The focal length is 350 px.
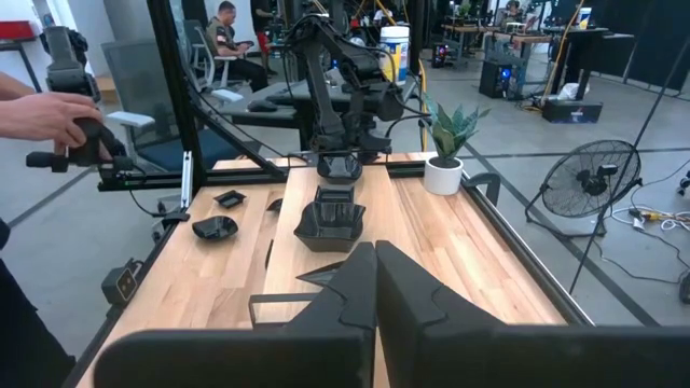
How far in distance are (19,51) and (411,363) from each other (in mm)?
6206

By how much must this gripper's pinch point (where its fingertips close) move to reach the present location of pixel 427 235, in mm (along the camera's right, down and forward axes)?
(173, 65, 644)

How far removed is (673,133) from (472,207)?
4.276m

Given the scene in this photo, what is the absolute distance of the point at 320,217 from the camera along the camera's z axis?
0.487m

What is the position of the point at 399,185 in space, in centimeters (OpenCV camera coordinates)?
(15.6, -3.0, 95.7)

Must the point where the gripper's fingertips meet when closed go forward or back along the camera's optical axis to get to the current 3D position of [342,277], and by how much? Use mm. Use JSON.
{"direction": "back", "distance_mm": 31}

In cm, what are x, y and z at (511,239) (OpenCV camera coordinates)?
(35.0, 8.9, 72.1)

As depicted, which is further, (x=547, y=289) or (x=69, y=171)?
(x=69, y=171)

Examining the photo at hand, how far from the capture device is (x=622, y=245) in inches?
82.29

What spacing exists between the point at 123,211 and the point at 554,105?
4410mm

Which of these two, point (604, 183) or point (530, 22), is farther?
point (530, 22)

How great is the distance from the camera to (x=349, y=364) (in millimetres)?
35

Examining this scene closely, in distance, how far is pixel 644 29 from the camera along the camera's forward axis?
436.2 cm

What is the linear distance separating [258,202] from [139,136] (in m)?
1.453

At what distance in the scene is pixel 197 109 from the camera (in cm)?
87.4

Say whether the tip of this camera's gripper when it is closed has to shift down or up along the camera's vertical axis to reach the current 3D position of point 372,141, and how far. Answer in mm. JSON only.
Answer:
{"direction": "up", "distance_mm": 133}

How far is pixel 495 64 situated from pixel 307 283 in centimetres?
522.0

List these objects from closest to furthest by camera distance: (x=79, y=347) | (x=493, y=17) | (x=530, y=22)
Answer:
(x=79, y=347), (x=530, y=22), (x=493, y=17)

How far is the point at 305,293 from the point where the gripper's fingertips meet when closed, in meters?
0.277

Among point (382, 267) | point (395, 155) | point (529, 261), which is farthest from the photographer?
point (395, 155)

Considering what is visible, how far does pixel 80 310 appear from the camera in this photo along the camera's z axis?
1642 millimetres

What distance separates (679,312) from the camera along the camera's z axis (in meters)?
1.641

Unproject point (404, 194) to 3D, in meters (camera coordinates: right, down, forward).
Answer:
(0.163, -0.006, 0.914)

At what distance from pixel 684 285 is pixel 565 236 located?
0.557 metres

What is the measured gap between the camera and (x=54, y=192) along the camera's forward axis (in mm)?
2676

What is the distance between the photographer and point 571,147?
337.1 centimetres

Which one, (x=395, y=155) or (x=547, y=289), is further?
(x=395, y=155)
